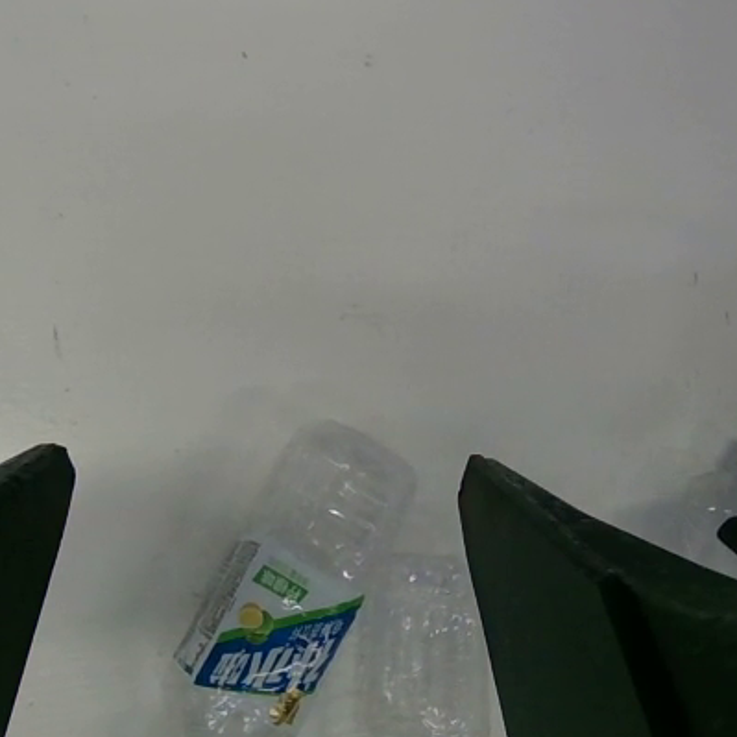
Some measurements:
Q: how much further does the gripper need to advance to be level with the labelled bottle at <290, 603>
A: 0.048 m forward.
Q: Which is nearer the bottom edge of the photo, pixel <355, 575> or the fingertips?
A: Pixel <355, 575>.
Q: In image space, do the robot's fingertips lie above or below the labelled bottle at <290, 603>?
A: Above.
